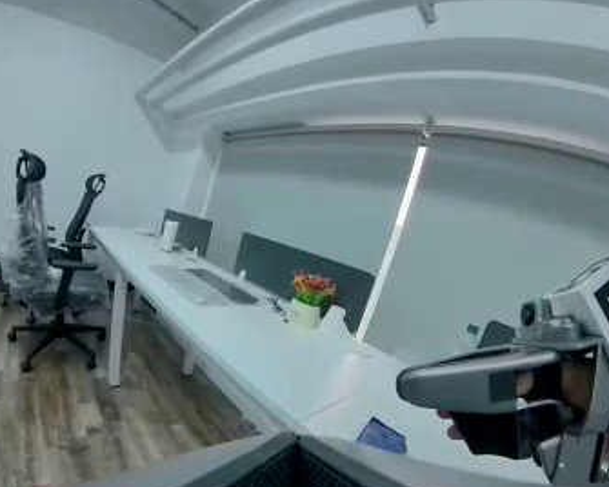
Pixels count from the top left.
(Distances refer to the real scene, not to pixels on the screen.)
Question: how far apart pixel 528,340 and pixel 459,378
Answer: 7.9 cm

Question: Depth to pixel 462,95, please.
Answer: 106.0 cm

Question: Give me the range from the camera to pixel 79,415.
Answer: 90.2 cm

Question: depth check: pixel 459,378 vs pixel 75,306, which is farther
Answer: pixel 75,306

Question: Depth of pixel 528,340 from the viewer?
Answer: 17.2 cm

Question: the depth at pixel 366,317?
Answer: 128.4 cm

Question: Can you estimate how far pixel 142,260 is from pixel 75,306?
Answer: 54.6 cm

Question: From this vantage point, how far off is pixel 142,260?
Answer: 121.9 cm

